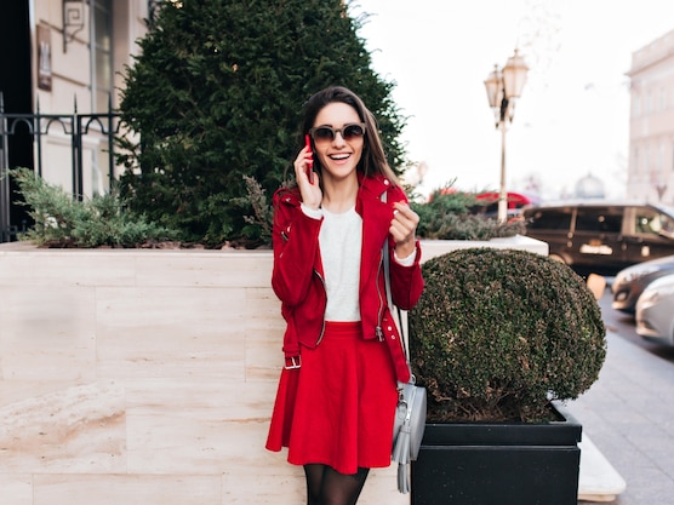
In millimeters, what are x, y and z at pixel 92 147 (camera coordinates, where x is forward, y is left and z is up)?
(10684, 3559, 1537)

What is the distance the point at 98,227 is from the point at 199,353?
0.90m

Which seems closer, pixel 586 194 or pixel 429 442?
pixel 429 442

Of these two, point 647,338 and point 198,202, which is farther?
point 647,338

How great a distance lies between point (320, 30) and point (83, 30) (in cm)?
748

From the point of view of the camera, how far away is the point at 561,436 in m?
3.38

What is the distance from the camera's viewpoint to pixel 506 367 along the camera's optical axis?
3305 mm

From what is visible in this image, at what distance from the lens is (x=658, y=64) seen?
2188 inches

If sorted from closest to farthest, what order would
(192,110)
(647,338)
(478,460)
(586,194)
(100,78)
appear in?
(478,460), (192,110), (647,338), (100,78), (586,194)

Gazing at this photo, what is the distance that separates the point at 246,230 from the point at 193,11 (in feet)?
4.07

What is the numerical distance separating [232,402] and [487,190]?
90.6 inches

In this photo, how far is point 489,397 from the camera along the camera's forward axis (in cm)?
337

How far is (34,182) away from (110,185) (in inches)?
16.1

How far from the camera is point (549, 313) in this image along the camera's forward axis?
331 centimetres

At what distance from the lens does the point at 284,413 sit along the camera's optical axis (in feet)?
9.03

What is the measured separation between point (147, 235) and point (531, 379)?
7.02 ft

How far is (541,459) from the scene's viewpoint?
11.0 feet

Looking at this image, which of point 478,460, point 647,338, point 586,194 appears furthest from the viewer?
point 586,194

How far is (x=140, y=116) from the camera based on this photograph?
405 centimetres

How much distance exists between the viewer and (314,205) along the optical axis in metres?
2.62

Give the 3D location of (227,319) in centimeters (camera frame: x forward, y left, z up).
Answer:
(353, 53, -32)

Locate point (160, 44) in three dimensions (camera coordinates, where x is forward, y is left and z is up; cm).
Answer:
(407, 98, 116)
